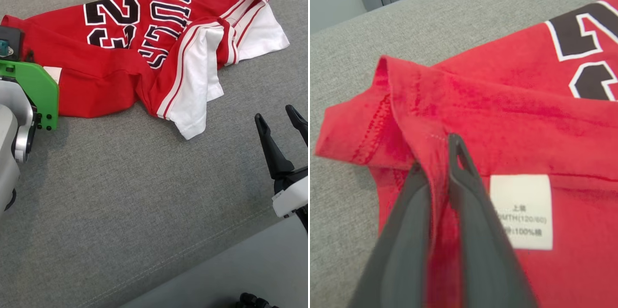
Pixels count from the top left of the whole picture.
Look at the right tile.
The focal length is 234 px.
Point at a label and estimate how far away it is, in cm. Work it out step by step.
Position in the image: (521, 211)
Endpoints: (520, 174), (522, 248)
Apparent size = sqrt((522 - 520)^2 + (248 - 174)^2) = 74 px
Physical size ≈ 3.0 cm
Depth = focal length * physical size / apparent size = 234 * 3.0 / 74 = 9.5 cm
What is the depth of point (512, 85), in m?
0.134
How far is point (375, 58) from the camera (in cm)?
17.2
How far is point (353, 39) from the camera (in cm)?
19.3
